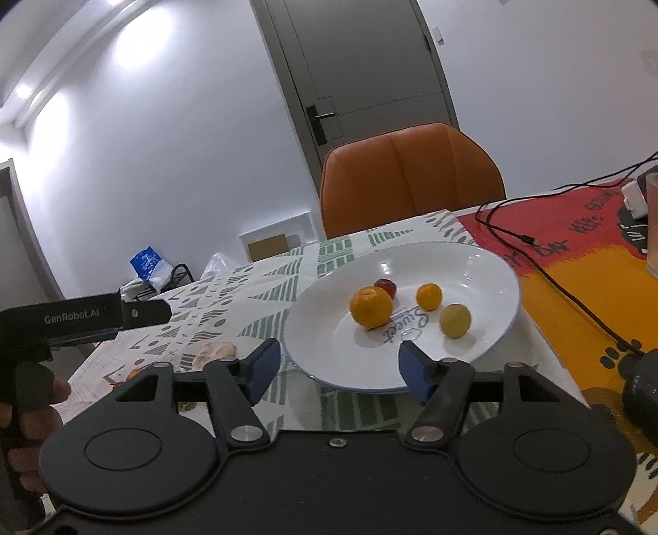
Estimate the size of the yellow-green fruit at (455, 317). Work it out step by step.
Physical size ≈ 2.8 cm
Endpoints: (455, 303), (455, 339)
Size in pixels = 339 - 303 = 36 px
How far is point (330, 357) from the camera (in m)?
0.255
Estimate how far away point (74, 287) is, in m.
2.030
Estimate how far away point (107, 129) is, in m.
1.506
